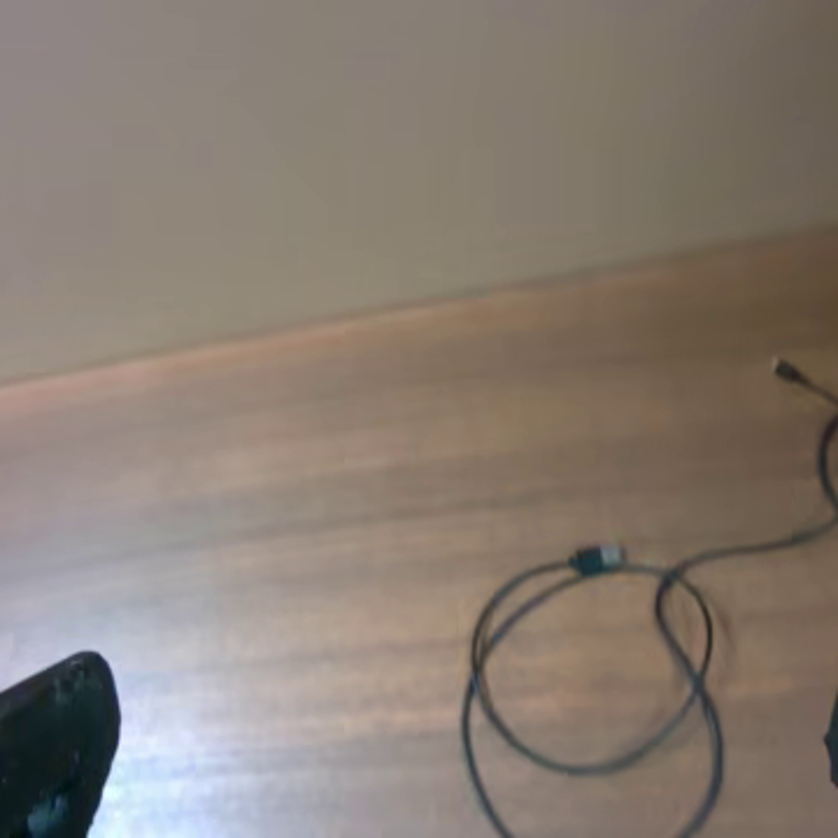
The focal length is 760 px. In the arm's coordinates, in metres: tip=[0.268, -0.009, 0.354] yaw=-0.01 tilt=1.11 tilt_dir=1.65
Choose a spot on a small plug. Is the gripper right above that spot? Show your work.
Small plug: pixel (594, 559)
Where the gripper would land: below the picture
Offset right in the picture: about 0.005 m
Offset up in the picture: about 0.209 m
Picture right, in the arm's axes = (cos(yaw), sin(yaw)) = (cos(-0.01), sin(-0.01)) = (1.000, -0.010)
Picture up, in the arm's axes = (-sin(yaw), cos(yaw)) = (0.010, 1.000)
Move = offset right * picture right + offset up * picture up = 0.005 * (1.000, -0.010) + 0.209 * (0.010, 1.000) = (0.007, 0.209) m
Target = tip + move = (0.268, -0.009) + (0.007, 0.209) = (0.275, 0.200) m
Distance to move = sqrt(0.007^2 + 0.209^2) = 0.209 m
Lined up (within 0.02 m)? 0.209 >= 0.02, so no
